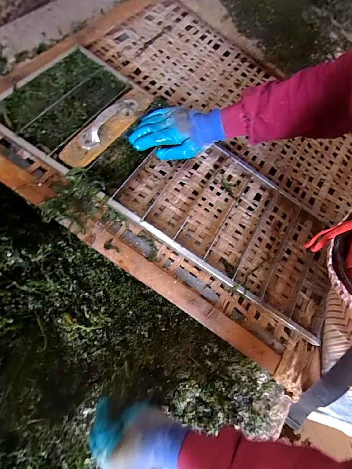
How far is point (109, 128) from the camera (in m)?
0.401
